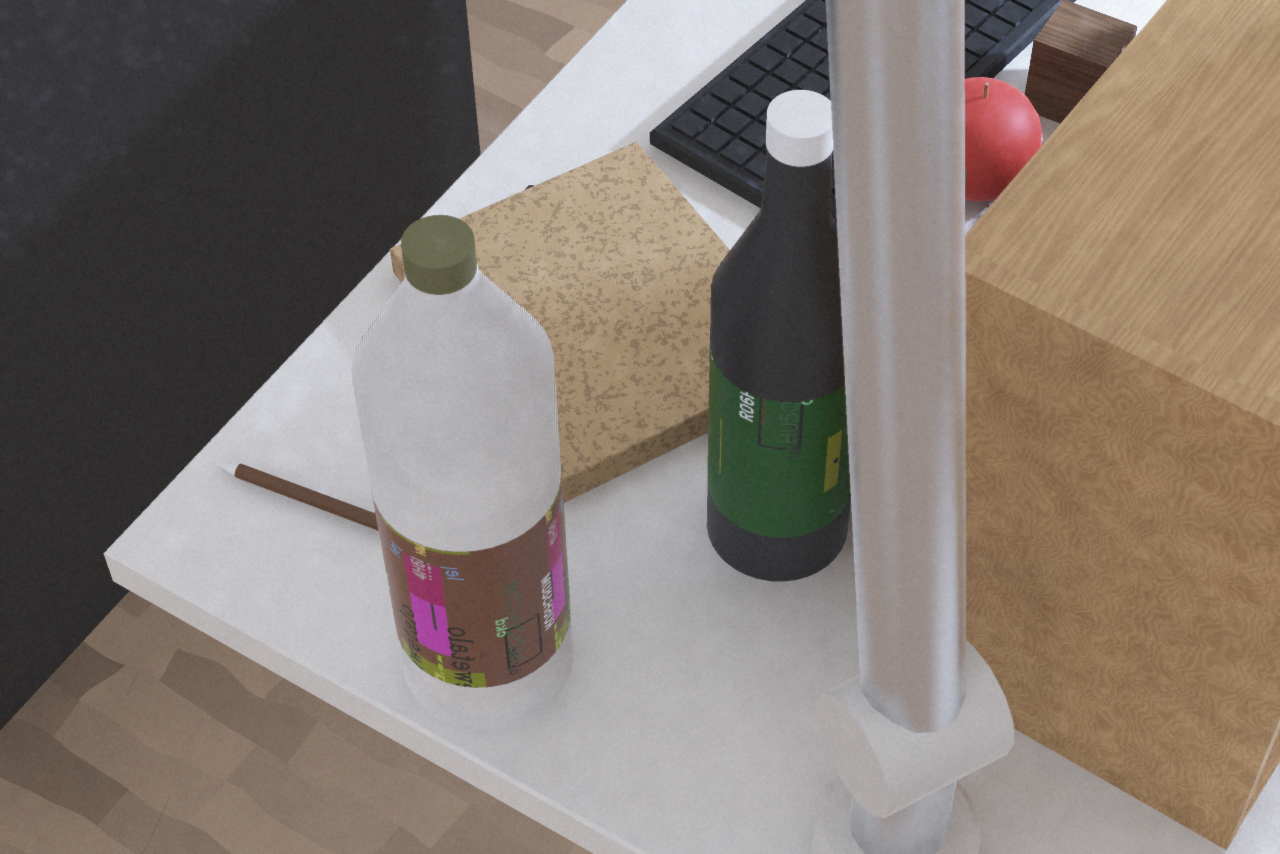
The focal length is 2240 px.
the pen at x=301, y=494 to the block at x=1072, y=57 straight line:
2 feet
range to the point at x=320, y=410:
4 feet
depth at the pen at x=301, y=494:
4 feet
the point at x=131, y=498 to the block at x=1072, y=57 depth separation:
2 feet
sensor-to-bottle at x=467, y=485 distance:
3 feet
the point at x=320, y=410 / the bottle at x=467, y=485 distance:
1 foot
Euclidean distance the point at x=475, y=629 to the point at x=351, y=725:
3 feet
